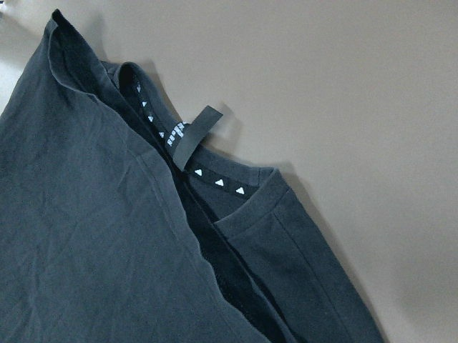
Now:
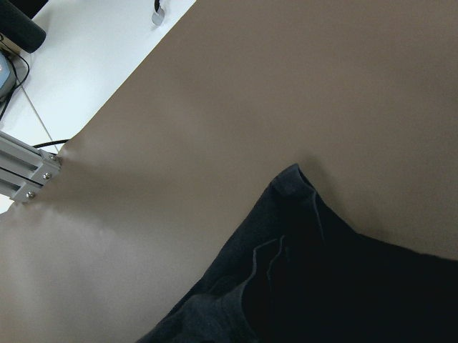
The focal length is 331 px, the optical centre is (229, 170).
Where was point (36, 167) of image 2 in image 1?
out of view
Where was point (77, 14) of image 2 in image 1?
out of view
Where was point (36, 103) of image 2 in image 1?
out of view
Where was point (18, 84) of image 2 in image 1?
out of view
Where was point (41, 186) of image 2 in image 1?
out of view
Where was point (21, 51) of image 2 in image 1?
out of view
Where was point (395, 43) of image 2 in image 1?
out of view
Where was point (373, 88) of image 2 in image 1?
out of view
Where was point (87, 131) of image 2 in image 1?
out of view
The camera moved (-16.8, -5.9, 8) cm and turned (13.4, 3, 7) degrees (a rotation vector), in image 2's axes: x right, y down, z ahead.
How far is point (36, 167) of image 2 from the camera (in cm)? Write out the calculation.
In image 1: out of view, so can't triangulate
Depth ~ 41.9 cm
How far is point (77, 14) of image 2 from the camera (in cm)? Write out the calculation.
In image 1: out of view, so can't triangulate
Depth ~ 81.9 cm
